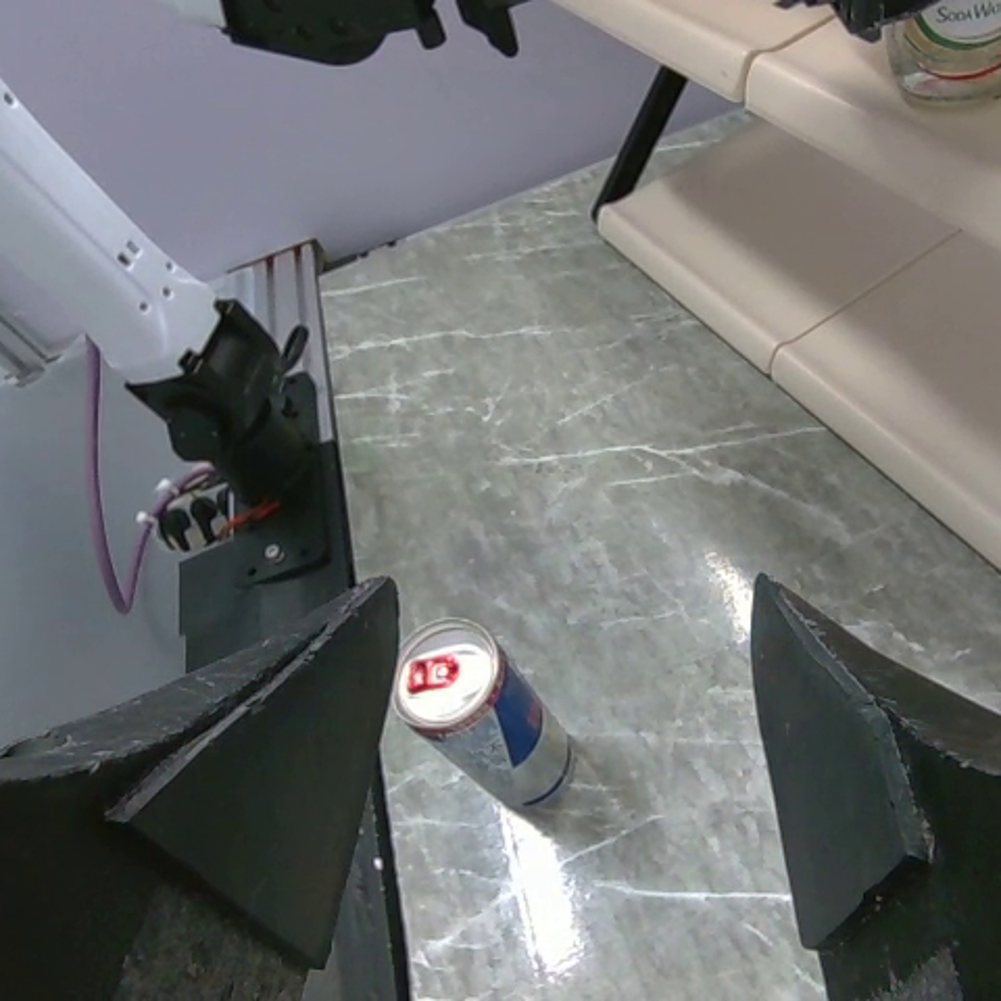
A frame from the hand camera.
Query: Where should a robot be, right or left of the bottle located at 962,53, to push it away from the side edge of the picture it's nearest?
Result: right
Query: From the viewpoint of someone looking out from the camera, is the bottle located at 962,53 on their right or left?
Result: right
